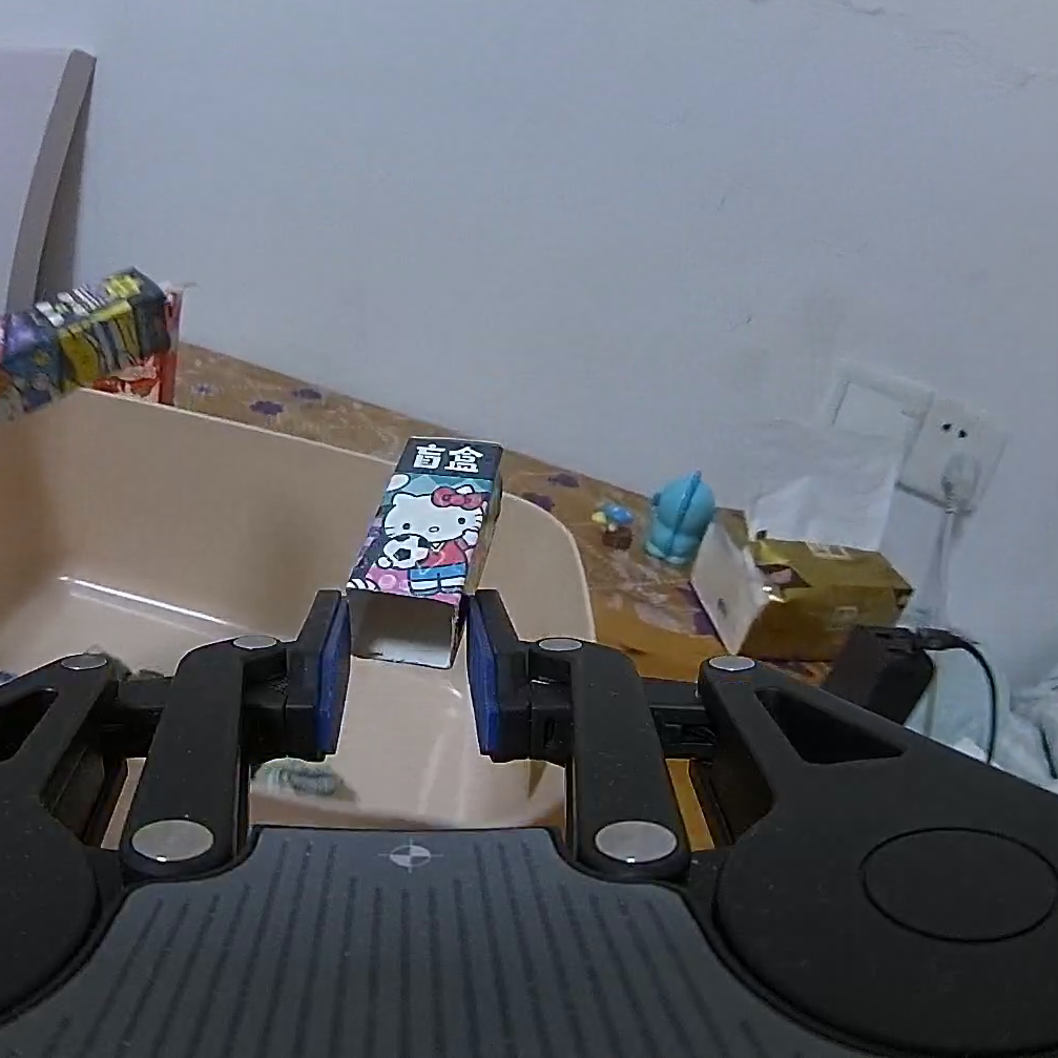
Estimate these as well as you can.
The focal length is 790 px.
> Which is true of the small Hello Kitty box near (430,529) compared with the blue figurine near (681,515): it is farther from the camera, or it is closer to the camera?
closer
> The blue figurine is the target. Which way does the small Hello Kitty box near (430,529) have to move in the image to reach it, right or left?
right
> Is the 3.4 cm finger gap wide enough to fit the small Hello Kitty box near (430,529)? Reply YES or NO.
YES
